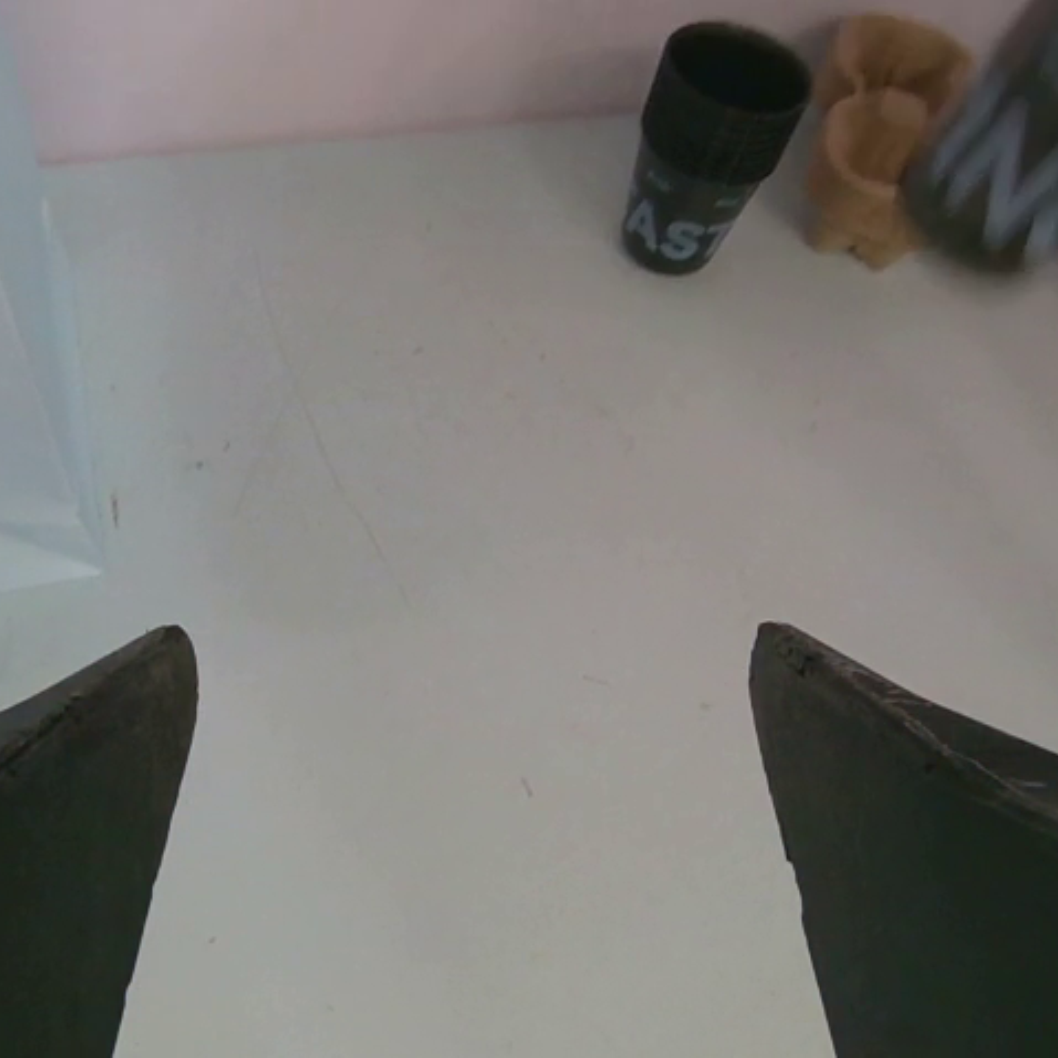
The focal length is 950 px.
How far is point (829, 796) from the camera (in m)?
0.12
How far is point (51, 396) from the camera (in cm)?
38.9
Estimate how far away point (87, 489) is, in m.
0.47
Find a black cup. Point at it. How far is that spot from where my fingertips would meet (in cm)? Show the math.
Where the fingertips would meet: at (471, 645), depth ≈ 14.9 cm
Black cup: at (694, 208), depth ≈ 58.3 cm
Ahead = object depth - fingertip depth = 58.3 - 14.9 = 43.4 cm
Right of the fingertips ≈ 13.3 cm
Down from the fingertips ≈ -21.7 cm
Straight-line distance = sqrt(ahead^2 + right^2 + down^2) = sqrt(43.4^2 + 13.3^2 + (-21.7)^2) = 50.3 cm
